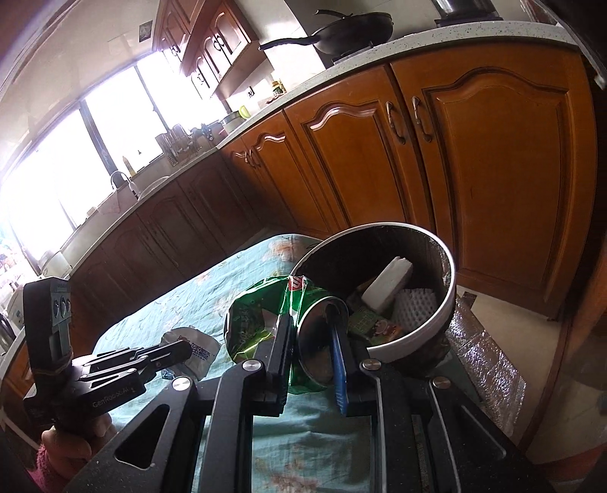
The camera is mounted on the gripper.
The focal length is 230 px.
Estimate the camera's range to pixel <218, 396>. 5.9 cm
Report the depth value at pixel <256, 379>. 7.2 cm
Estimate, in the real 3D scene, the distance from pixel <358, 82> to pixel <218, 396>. 64.0 cm
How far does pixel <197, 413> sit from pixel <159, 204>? 161.6 cm
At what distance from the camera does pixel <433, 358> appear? 20.5 cm
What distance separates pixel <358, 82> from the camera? 45.0 cm
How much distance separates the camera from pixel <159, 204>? 129.9 cm
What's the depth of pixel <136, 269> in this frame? 129.6 cm
